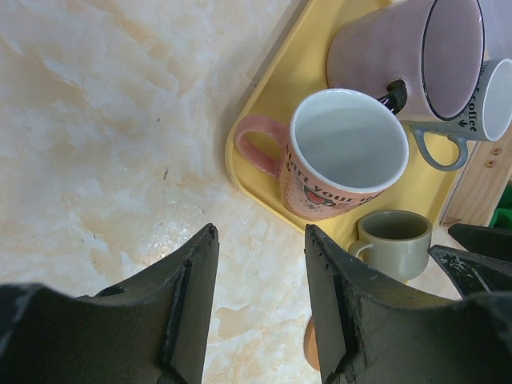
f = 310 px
Prompt: How far should the end effector advance along its axis to be level with the pink cup near (344, 144)?
Response: Around 8.8 cm

Prompt: To grab the pink cup near (344, 144), do I steer left or right?
Response: Right

